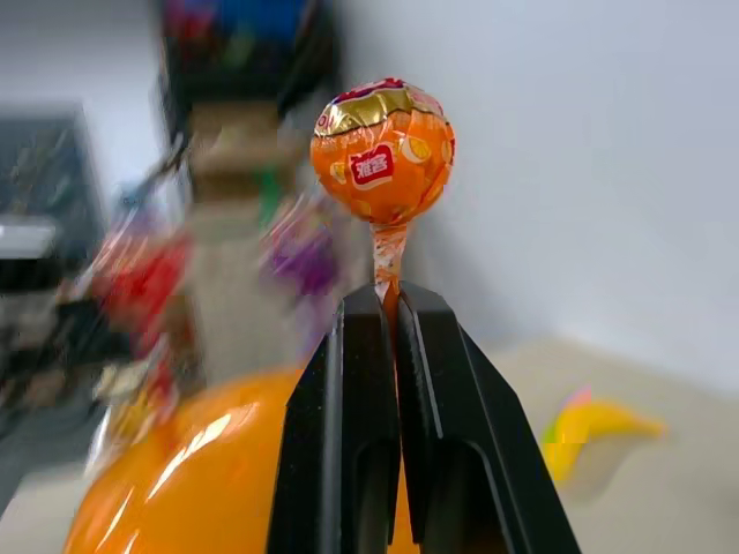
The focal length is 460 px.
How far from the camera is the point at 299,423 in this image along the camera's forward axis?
0.204 ft

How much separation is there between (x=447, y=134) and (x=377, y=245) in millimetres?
29

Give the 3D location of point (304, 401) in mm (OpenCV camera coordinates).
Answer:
(-8, 18, 65)

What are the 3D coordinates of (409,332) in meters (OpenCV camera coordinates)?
(0.008, 0.009, 0.076)

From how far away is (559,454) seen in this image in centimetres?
45.2

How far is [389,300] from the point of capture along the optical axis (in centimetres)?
9.4

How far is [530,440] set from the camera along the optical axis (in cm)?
6.1

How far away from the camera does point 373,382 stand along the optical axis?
0.210ft

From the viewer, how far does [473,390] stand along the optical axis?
64 mm

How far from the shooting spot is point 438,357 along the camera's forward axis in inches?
2.69

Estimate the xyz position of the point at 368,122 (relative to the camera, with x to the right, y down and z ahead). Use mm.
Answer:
(1, -32, 94)

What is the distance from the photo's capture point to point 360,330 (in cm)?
7.4

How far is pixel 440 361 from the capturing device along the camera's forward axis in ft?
0.222

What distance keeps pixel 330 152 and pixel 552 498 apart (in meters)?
0.074
